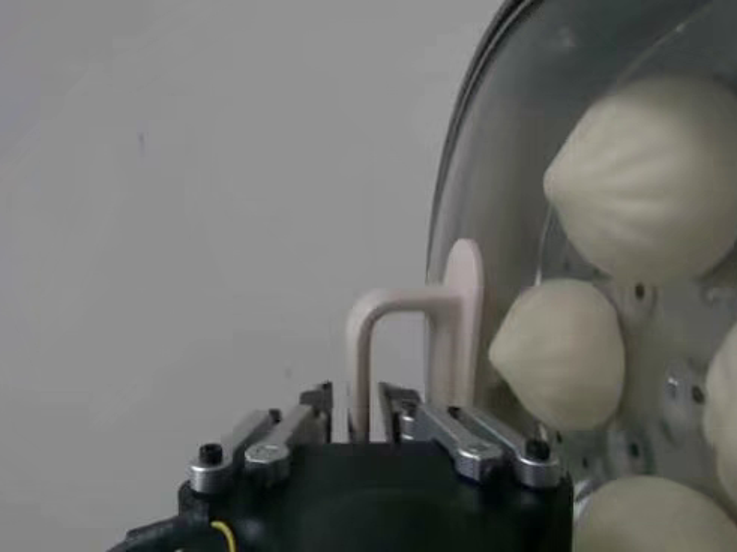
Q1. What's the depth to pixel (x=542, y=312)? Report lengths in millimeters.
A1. I'd say 255 millimeters.

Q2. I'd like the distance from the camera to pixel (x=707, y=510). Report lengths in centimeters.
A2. Its depth is about 17.9 centimeters.

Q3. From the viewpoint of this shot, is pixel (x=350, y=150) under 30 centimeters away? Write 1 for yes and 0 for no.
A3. 0

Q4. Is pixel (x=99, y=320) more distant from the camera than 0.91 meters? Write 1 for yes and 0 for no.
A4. 0

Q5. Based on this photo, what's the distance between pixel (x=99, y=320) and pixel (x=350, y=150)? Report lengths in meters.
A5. They're about 0.290 meters apart.

